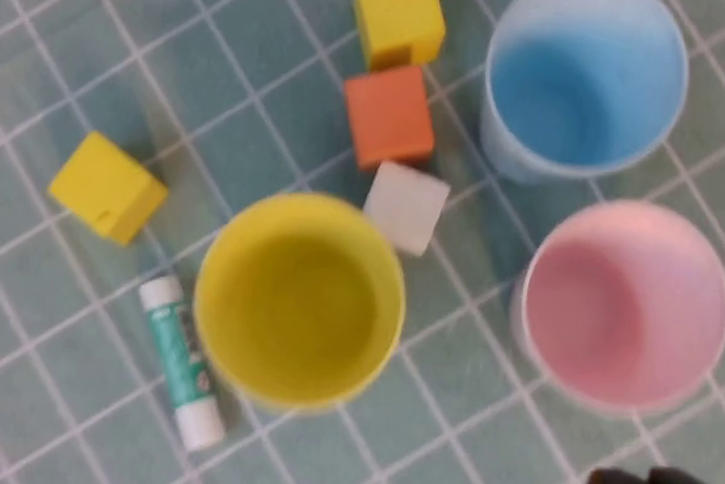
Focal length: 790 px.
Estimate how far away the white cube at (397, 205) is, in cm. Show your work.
Real size: about 3.3 cm
Opposite edges: (369, 194), (437, 222)
Size in pixels = sqrt((437 - 369)^2 + (222 - 194)^2) = 74 px
Distance from the camera = focal length * real size / size in pixels = 790 * 3.3 / 74 = 35.2 cm
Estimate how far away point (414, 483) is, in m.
0.380
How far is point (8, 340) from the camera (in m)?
0.395
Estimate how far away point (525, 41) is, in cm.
36.6
